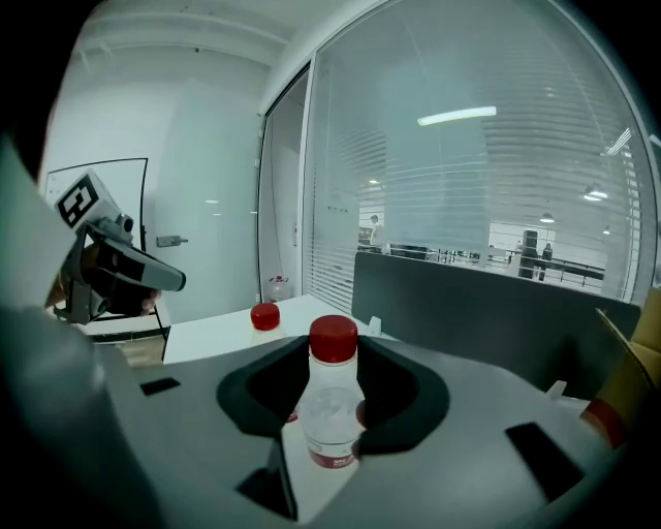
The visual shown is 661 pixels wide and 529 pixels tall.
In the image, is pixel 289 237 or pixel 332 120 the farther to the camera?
pixel 289 237

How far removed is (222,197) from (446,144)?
158.3 cm

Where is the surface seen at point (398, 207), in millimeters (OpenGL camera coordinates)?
(208, 164, -458)

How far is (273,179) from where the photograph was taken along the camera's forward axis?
1.73 metres

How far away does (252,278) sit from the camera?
151.4 cm

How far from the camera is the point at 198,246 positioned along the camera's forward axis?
106.3cm

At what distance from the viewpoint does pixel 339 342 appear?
3.75 inches

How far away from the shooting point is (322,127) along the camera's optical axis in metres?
0.65

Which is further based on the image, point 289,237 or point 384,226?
point 289,237

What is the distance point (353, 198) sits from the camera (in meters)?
0.58

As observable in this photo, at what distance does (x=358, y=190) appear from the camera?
0.56 meters

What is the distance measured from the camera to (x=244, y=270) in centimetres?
143.7

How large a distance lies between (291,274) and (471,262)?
76.59 inches

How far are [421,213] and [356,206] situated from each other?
246mm

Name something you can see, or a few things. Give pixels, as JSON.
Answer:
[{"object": "upright bottle", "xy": [333, 399]}]

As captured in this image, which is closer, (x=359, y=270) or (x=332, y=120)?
(x=359, y=270)

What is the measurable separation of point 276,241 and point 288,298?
738mm

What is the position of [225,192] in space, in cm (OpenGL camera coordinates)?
(-97.2, 60.3, -119.6)
